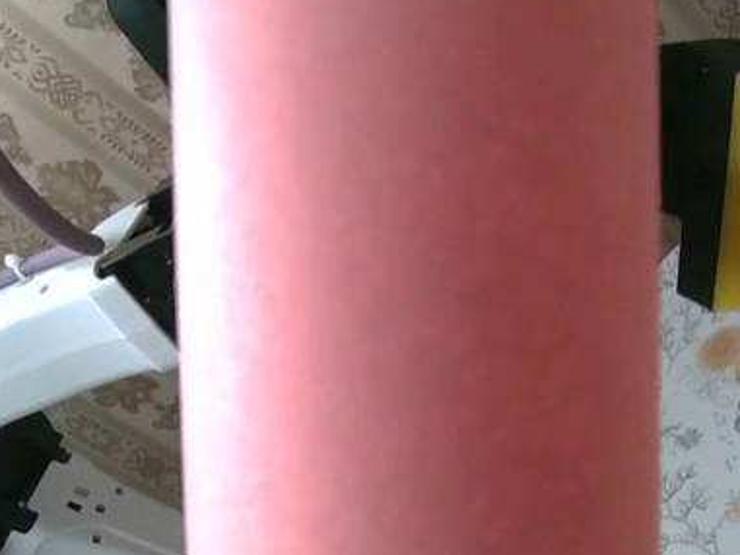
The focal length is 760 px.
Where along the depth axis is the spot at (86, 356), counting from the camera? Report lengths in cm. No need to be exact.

Looks like 32 cm.

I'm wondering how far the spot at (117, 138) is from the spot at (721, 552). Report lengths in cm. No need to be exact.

I get 57 cm.

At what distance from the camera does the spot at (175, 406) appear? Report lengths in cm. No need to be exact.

Looks like 77 cm.

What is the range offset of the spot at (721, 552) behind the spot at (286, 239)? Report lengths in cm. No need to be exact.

Roughly 39 cm.

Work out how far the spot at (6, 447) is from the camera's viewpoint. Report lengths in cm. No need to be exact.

The depth is 42 cm.

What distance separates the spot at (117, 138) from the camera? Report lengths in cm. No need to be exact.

Maybe 67 cm.

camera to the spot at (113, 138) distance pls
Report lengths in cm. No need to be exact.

Approximately 67 cm.

